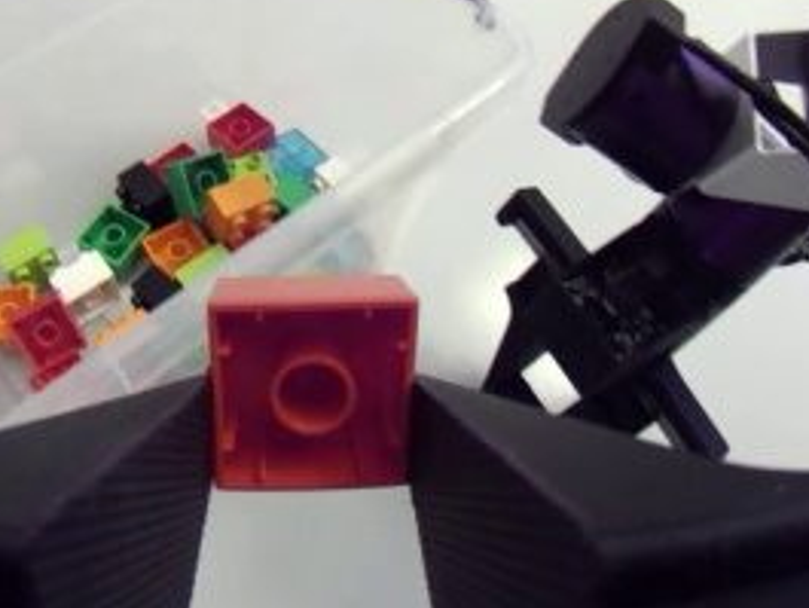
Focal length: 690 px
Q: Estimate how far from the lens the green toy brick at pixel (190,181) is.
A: Roughly 38.5 centimeters.
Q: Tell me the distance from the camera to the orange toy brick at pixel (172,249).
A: Roughly 38.1 centimeters.
